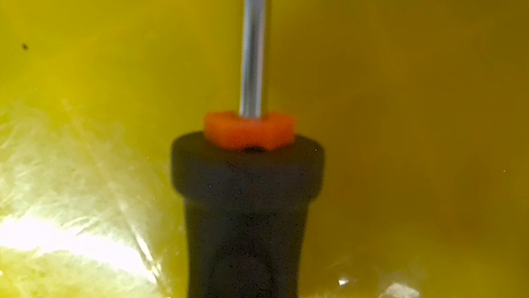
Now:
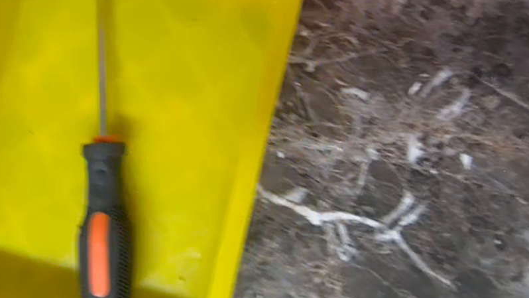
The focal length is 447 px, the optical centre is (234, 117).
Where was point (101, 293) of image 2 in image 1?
out of view
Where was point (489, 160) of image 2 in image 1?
out of view
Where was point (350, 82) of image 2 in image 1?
out of view
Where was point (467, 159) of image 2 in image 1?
out of view
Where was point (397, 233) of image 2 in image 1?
out of view
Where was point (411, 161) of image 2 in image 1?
out of view
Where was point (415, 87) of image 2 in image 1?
out of view
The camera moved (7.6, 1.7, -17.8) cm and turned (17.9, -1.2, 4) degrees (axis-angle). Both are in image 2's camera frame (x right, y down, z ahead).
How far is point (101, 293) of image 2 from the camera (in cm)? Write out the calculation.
In image 1: out of view, so can't triangulate
Depth by eye ≈ 24.2 cm
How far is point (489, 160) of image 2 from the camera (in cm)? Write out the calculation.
In image 1: out of view, so can't triangulate
Depth by eye ≈ 26.5 cm
